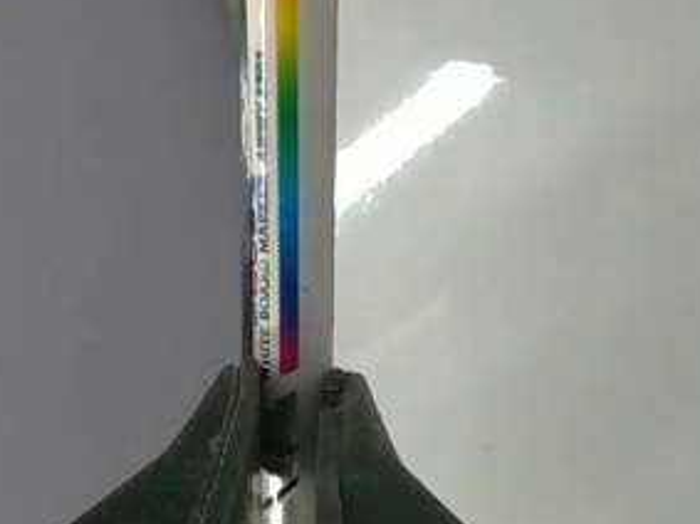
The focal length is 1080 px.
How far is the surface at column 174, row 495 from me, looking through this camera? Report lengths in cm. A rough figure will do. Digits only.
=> 9
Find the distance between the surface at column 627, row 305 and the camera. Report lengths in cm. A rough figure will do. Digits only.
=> 35
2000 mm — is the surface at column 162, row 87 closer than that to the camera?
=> Yes
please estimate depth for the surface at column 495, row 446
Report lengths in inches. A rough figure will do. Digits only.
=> 16
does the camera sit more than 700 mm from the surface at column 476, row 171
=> No
